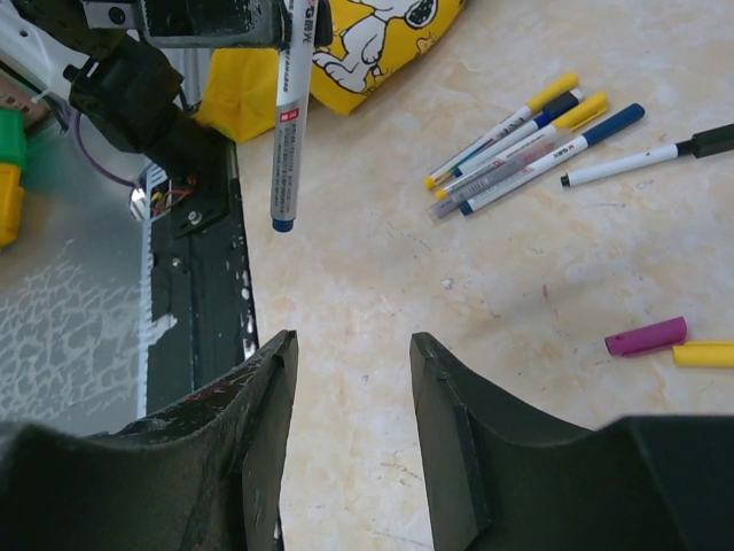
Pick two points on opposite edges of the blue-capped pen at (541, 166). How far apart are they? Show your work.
Physical size: about 14.1 cm
Edges: (462, 213), (642, 108)
Size in pixels = sqrt((642 - 462)^2 + (213 - 108)^2) = 208 px
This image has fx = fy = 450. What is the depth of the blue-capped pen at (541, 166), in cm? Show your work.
Distance from the camera = focal length * physical size / size in pixels = 450 * 14.1 / 208 = 30.5 cm
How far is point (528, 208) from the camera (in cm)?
32.5
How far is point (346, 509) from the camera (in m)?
0.292
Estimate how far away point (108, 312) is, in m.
0.470
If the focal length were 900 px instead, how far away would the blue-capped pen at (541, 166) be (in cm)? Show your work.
Distance from the camera = focal length * physical size / size in pixels = 900 * 14.1 / 208 = 61.0 cm
